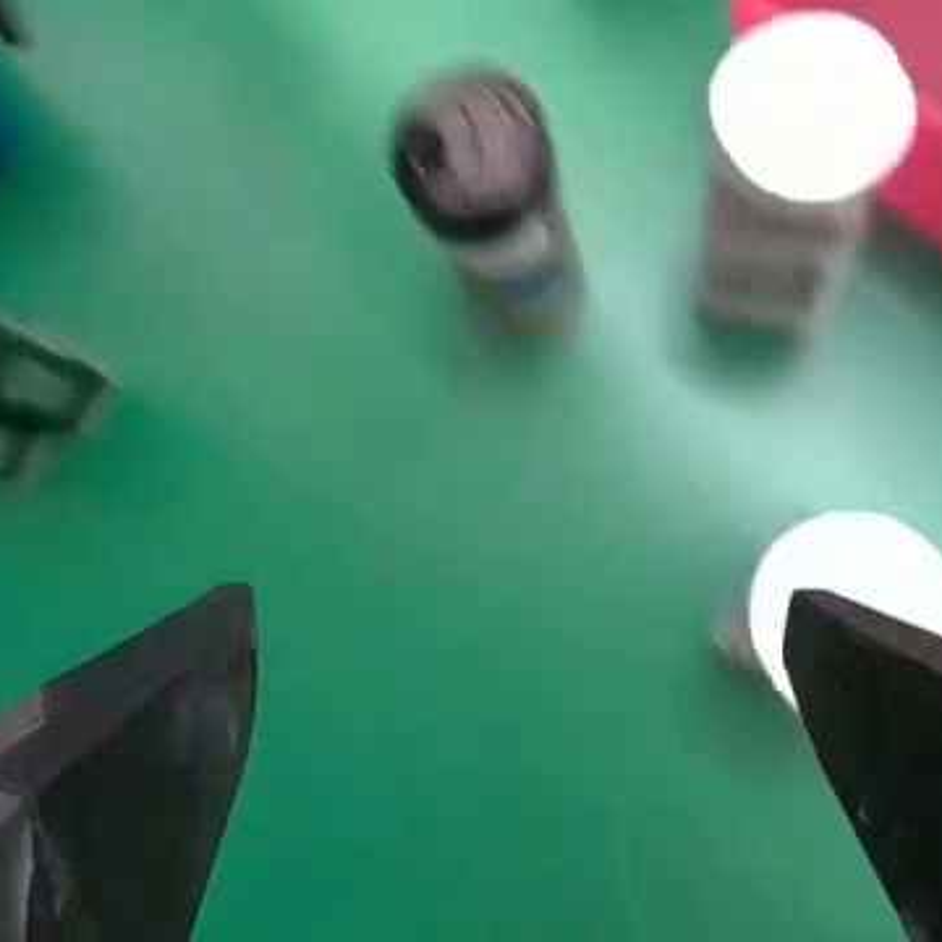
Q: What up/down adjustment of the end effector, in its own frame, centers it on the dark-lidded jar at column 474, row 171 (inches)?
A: Go 2.0 in up.
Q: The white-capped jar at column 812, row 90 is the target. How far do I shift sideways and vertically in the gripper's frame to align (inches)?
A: Shift 3.1 in right and 2.8 in up.
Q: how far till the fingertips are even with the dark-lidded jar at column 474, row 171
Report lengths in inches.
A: Around 5.7 in to go.
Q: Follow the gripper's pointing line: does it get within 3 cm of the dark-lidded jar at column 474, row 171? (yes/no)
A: No.
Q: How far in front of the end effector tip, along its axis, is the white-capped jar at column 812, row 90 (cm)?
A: Roughly 13.2 cm.
